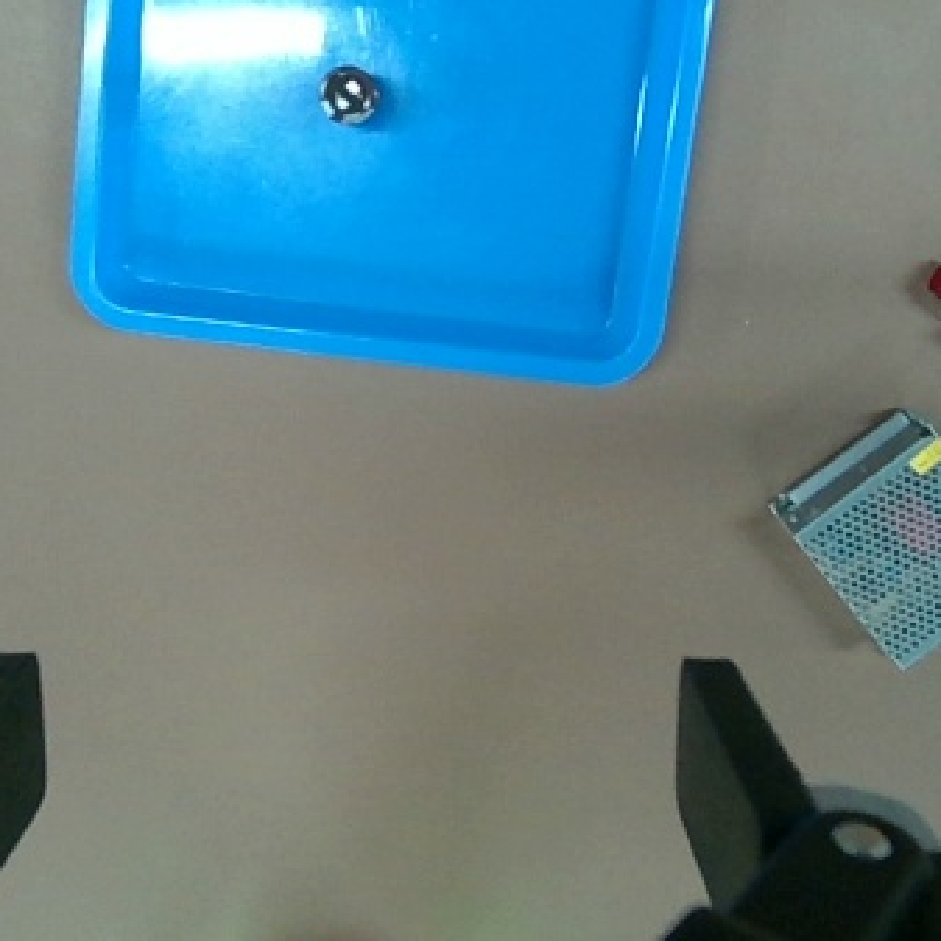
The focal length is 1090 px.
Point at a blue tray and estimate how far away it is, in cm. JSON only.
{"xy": [490, 227], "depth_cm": 62.4}
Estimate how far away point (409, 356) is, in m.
0.611
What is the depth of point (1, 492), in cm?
65.3
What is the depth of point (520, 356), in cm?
61.1
